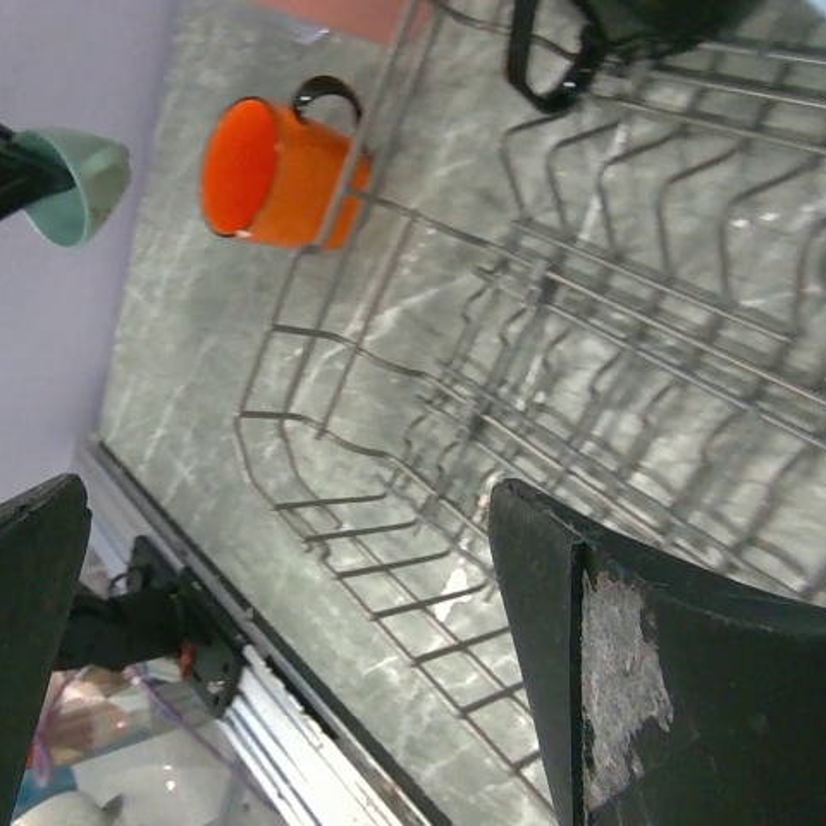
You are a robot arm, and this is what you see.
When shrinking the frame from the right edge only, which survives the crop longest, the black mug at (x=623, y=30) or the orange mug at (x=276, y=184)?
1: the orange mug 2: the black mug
1
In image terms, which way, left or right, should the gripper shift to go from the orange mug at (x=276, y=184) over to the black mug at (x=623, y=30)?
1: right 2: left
1
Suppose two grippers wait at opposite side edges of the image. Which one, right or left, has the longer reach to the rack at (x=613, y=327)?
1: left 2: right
1
